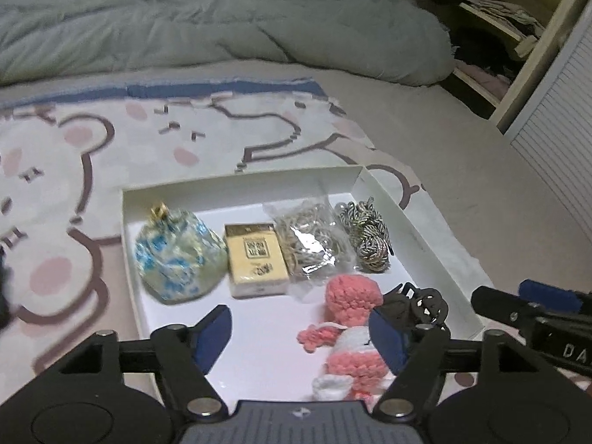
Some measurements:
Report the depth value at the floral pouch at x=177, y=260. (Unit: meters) Roughly 0.280m.
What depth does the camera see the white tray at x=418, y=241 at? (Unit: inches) Roughly 15.1in.
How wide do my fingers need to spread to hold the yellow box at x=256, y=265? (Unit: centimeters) Roughly 5.3cm.
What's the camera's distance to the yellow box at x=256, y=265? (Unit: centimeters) Roughly 30.6cm.
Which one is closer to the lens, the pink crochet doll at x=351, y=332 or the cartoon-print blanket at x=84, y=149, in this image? The pink crochet doll.
